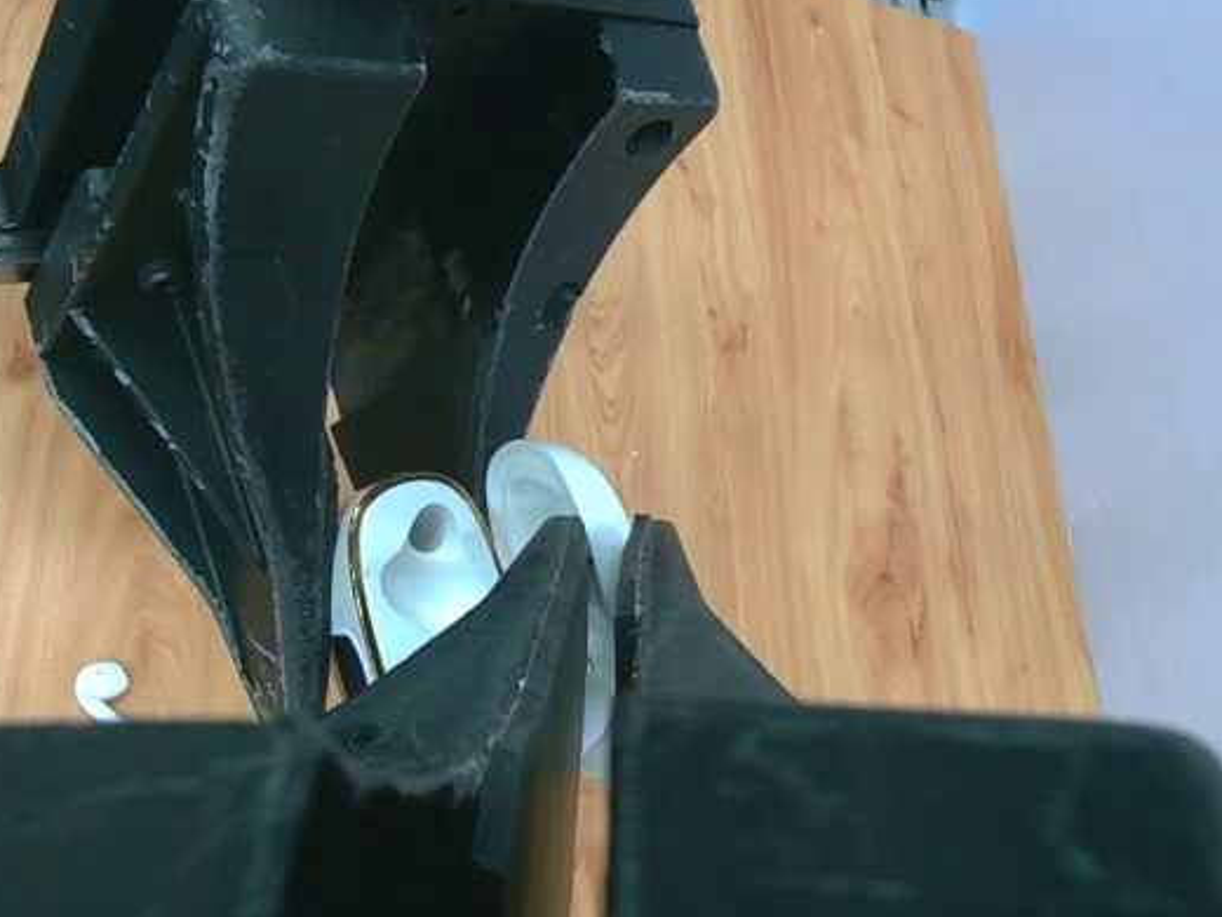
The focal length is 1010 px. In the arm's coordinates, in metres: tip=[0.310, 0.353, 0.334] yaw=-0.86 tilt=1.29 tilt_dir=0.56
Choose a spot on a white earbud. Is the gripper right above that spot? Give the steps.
White earbud: pixel (104, 680)
Going straight down, the gripper lands at: (261, 726)
Offset right in the image: about -0.061 m
Offset up in the image: about 0.014 m
Image right, in the arm's axes = (cos(yaw), sin(yaw)) = (cos(-0.86), sin(-0.86)) = (0.652, -0.758)
Image up, in the arm's axes = (-sin(yaw), cos(yaw)) = (0.758, 0.652)
Move = offset right * image right + offset up * image up = -0.061 * (0.652, -0.758) + 0.014 * (0.758, 0.652) = (-0.029, 0.055) m
New position = tip + move = (0.310, 0.353) + (-0.029, 0.055) = (0.281, 0.408) m
Length of the move = sqrt((-0.029)^2 + 0.055^2) = 0.062 m
Lined up (within 0.02 m)? 0.062 >= 0.02, so no
